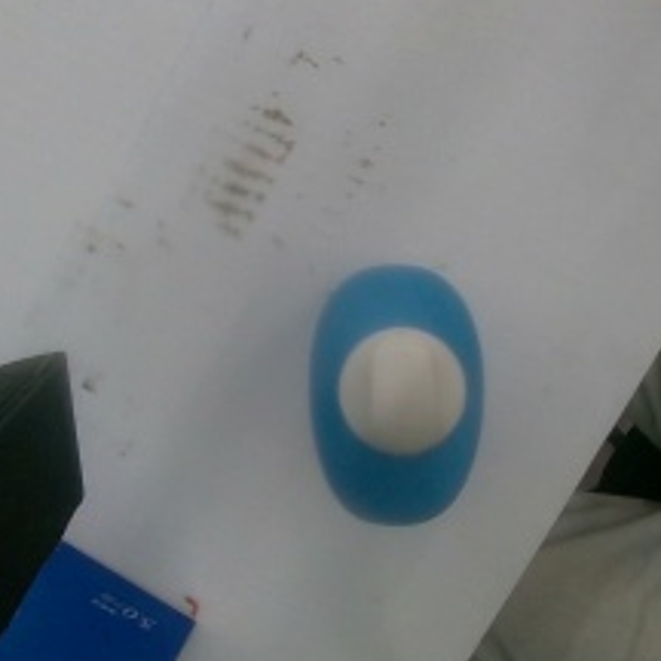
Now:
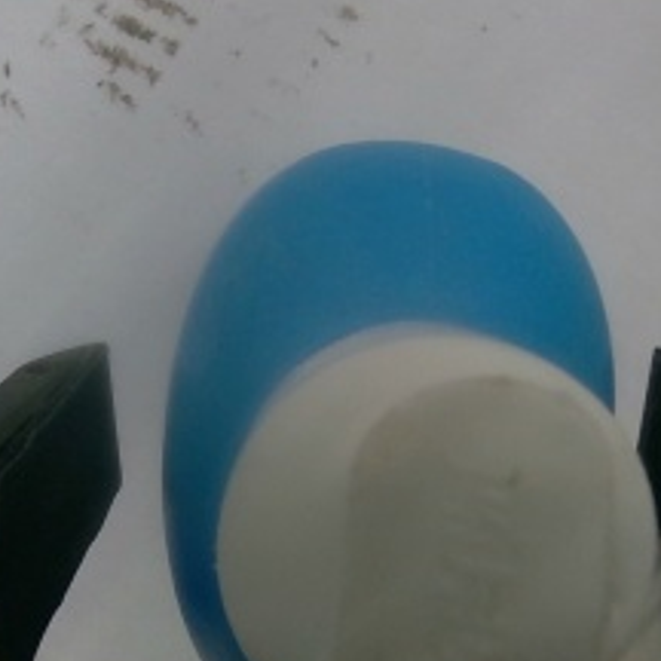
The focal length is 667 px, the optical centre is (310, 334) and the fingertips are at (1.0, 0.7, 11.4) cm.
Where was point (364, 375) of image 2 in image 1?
[366, 344]
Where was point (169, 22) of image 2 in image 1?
[257, 183]
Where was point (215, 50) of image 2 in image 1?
[287, 196]
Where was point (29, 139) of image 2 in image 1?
[176, 264]
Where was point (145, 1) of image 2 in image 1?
[241, 172]
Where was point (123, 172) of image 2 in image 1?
[237, 277]
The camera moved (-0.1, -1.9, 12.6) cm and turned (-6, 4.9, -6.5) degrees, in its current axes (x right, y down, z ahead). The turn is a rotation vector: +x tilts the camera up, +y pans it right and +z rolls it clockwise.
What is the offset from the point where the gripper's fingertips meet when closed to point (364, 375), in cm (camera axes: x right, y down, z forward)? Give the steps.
In image 1: (366, 344)
Lens distortion: small
With the camera's turn undone = (366, 344) rotated by (6, -4.9, 6.5) degrees = (311, 277)
Shift in y = 277 - 375 = -98 px
Pixels from centre = 277 - 334 = -57 px
Depth = (focal length × move down - pixels from centre × move ahead) / shift = (667 × (-1.9) - (-57) × 12.6) / (-98) = (-1267.3 - (-718.2)) / (-98) = -549.1 / (-98) = 5.6 cm
Right of the camera = (x - centre x) × depth / focal length = (364 - 310) × 5.6 / 667 = 0.5 cm
Down from the camera = (y - centre y) × depth / focal length = (375 - 334) × 5.6 / 667 = 0.3 cm
Offset = (right, down, depth) - fingertips = (0.5, 0.3, 5.6) - (1.0, 0.7, 11.4) = (-0.5, -0.4, -5.8) cm
Would the fingertips close on that exact spot? no
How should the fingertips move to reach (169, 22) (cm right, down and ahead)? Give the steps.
In image 1: (257, 183)
Lens distortion: small
With the camera's turn undone = (257, 183) rotated by (6, -4.9, 6.5) degrees = (219, 97)
Shift in y = 97 - 22 = 75 px
Pixels from centre = 97 - 334 = -237 px
Depth = (focal length × move down - pixels from centre × move ahead) / shift = (667 × (-1.9) - (-237) × 12.6) / 75 = (-1267.3 - (-2986.2)) / 75 = 1718.9 / 75 = 22.9 cm
Right of the camera = (x - centre x) × depth / focal length = (169 - 310) × 22.9 / 667 = -4.8 cm
Down from the camera = (y - centre y) × depth / focal length = (22 - 334) × 22.9 / 667 = -10.7 cm
Offset = (right, down, depth) - fingertips = (-4.8, -10.7, 22.9) - (1.0, 0.7, 11.4) = (-5.8, -11.4, 11.5) cm
Would the fingertips close on that exact spot? no
